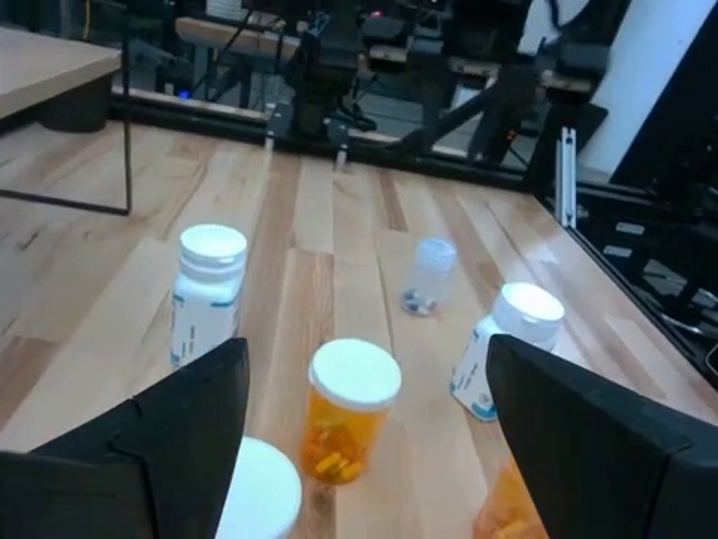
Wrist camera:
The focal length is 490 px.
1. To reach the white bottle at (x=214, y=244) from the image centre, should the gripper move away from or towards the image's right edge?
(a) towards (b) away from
(b) away from
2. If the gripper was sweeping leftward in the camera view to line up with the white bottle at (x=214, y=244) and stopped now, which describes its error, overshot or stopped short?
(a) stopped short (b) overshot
(a) stopped short
